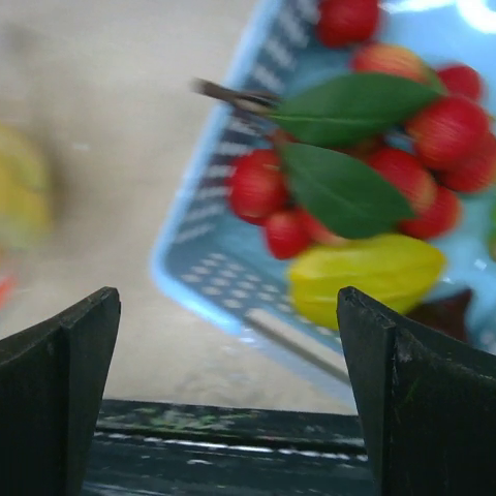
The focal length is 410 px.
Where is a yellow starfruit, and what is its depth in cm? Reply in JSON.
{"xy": [364, 274], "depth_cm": 23.8}
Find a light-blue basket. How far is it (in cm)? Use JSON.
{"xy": [204, 223], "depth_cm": 27.5}
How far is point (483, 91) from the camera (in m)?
0.239
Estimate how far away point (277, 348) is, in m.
0.228
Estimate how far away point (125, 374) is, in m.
0.369
